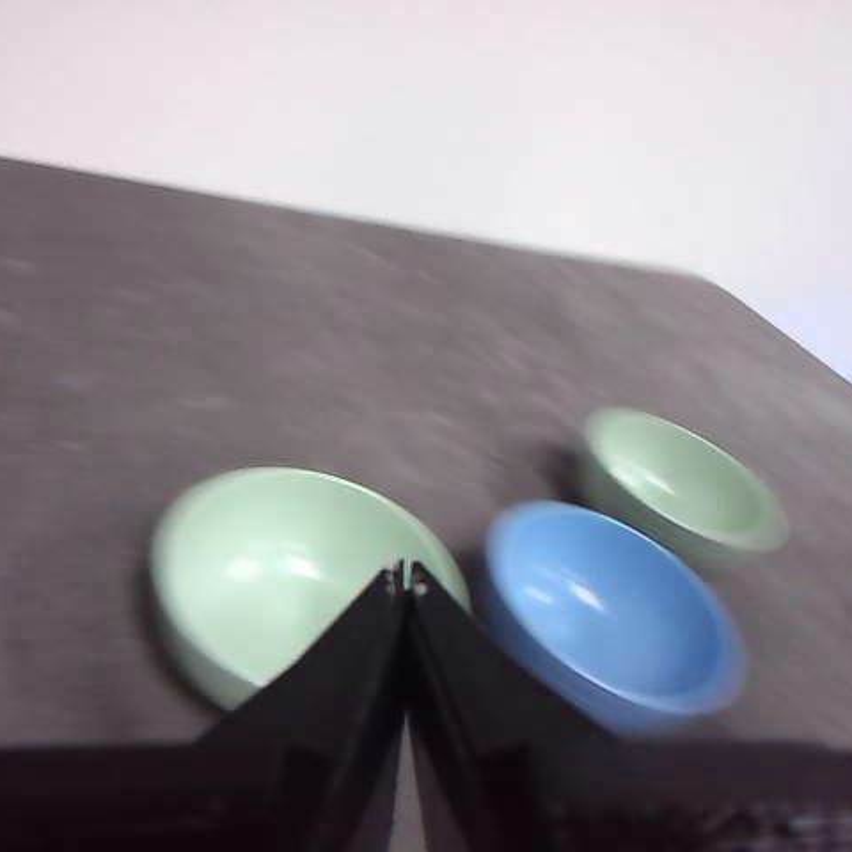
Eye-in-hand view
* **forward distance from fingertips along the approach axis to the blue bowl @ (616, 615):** 11.3 inches
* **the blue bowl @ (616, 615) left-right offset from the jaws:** Right: 4.9 inches
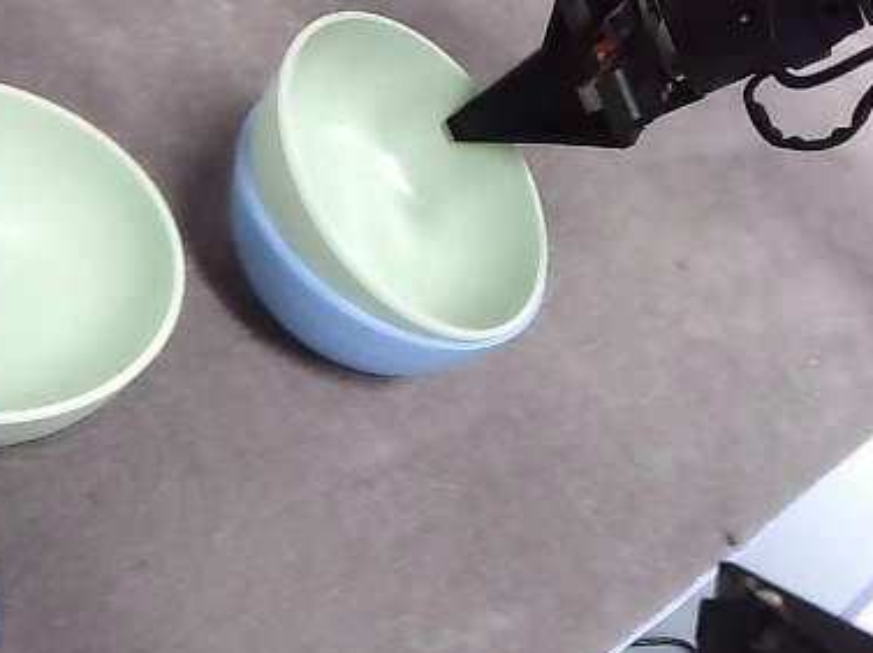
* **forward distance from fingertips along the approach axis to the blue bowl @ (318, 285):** 9.5 inches
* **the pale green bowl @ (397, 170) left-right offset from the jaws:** Right: 0.7 inches
